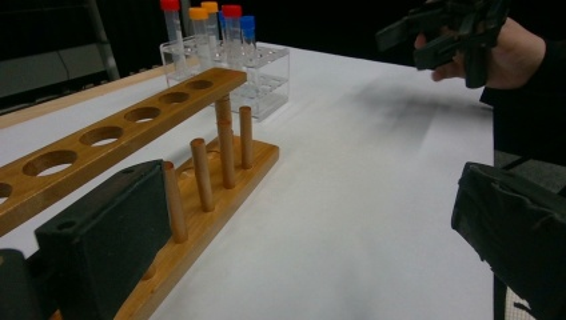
Between the surface at (x=302, y=303) and the surface at (x=375, y=120), the nearer to the camera turns out to be the surface at (x=302, y=303).
In camera coordinates, the surface at (x=275, y=123) has a depth of 14.3 inches.
The vector from the surface at (x=310, y=59) to the surface at (x=401, y=202) has a length of 16.9 inches.
